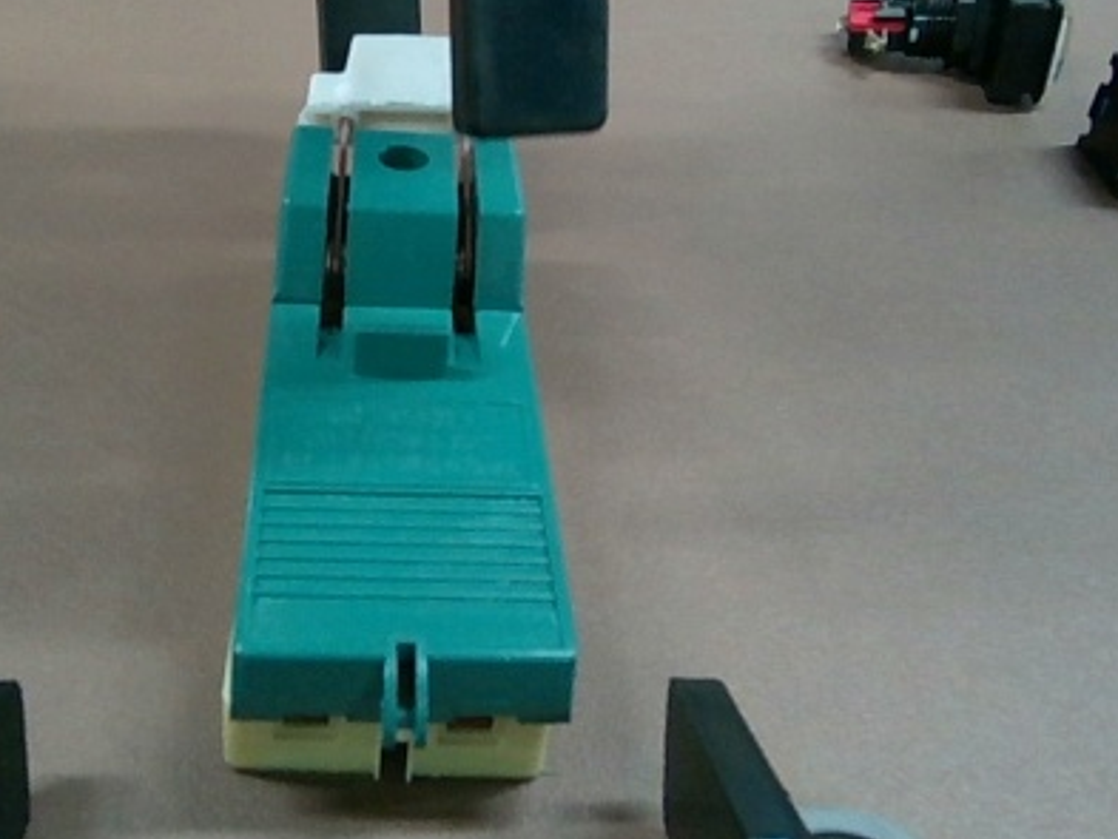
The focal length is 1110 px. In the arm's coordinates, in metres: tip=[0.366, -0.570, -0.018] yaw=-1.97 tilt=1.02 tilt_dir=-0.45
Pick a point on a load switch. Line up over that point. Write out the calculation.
Load switch: pixel (399, 487)
Where the gripper would land: (346, 741)
Gap right in the image ~ 0.005 m
Gap up in the image ~ 0.015 m
Image right, in the arm's axes = (cos(yaw), sin(yaw)) = (cos(-1.97), sin(-1.97)) = (-0.389, -0.921)
Image up, in the arm's axes = (-sin(yaw), cos(yaw)) = (0.921, -0.389)
Move = gap right * image right + gap up * image up = 0.005 * (-0.389, -0.921) + 0.015 * (0.921, -0.389) = (0.012, -0.010) m
Target = tip + move = (0.366, -0.570) + (0.012, -0.010) = (0.378, -0.580) m
Distance to move = sqrt(0.012**2 + (-0.010)**2) = 0.016 m
Lined up before the move (within 0.02 m)? 0.016 < 0.02, so yes
